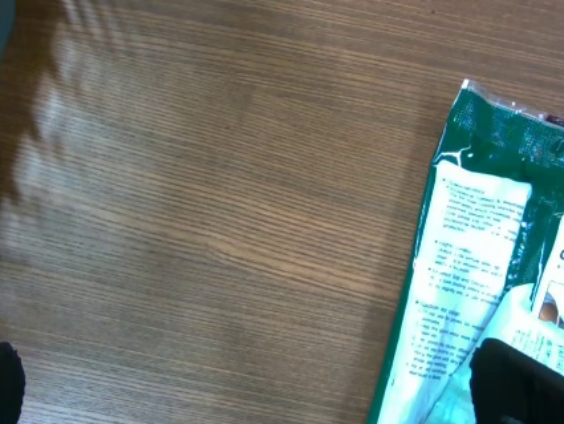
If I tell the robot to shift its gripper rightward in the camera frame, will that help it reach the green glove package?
yes
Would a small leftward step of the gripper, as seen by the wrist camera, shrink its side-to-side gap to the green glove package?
no
